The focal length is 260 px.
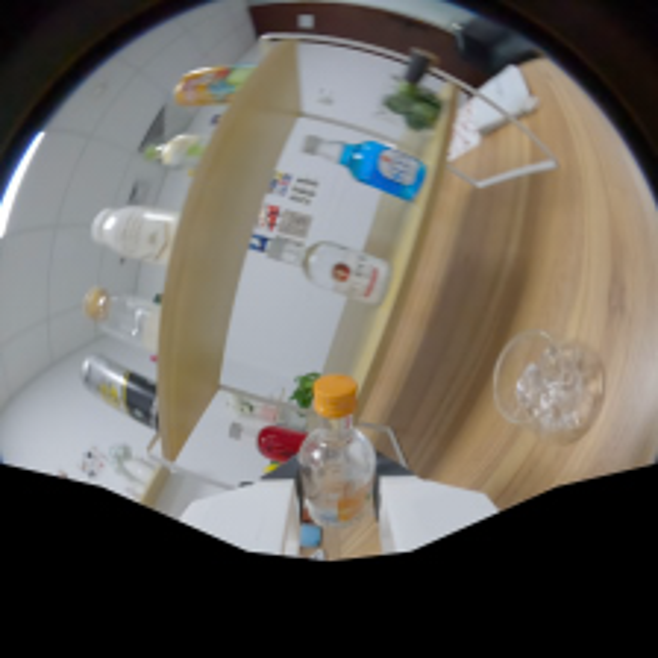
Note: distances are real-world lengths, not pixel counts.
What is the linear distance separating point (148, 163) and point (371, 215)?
1959 millimetres

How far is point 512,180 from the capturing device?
0.798 ft

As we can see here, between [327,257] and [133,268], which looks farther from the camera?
[133,268]

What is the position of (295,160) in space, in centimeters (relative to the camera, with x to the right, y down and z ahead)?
(-27.3, -137.6, 172.1)

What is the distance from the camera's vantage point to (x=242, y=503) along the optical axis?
0.071 metres

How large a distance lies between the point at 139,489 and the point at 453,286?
124.2 cm

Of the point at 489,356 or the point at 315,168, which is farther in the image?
the point at 315,168

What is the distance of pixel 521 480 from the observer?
14.7 centimetres

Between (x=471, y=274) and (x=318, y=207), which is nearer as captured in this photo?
(x=471, y=274)

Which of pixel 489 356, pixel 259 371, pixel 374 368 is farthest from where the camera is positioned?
pixel 259 371

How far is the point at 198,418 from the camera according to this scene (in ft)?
1.008

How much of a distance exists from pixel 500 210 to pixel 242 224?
1.159 feet

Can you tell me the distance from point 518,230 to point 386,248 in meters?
0.189

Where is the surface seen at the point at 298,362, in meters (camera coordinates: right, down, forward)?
(-0.265, 0.274, 2.176)

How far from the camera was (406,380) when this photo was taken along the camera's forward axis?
17.76 inches

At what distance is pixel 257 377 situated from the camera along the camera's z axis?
2015mm

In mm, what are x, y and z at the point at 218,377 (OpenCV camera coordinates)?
(-180, 76, 388)

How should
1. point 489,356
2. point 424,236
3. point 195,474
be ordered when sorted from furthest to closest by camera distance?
point 489,356, point 195,474, point 424,236

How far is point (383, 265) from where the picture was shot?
0.194m

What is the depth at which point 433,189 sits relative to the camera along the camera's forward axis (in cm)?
15.8

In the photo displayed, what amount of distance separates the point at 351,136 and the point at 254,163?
6.758 feet

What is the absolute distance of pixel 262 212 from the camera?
1833mm

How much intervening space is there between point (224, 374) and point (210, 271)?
5.996ft
